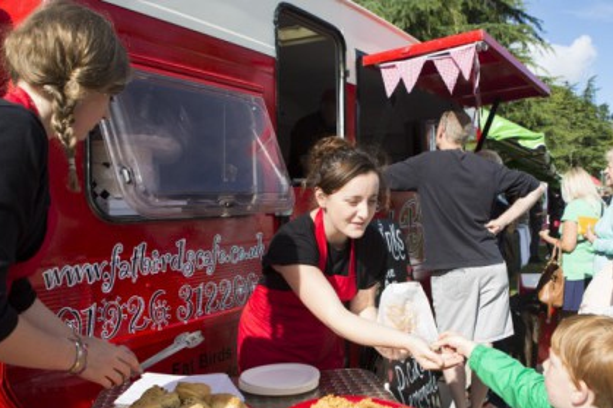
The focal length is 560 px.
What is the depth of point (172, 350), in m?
1.616
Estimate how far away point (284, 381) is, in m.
1.927
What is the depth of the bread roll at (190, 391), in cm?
155.8
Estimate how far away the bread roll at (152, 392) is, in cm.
147.5
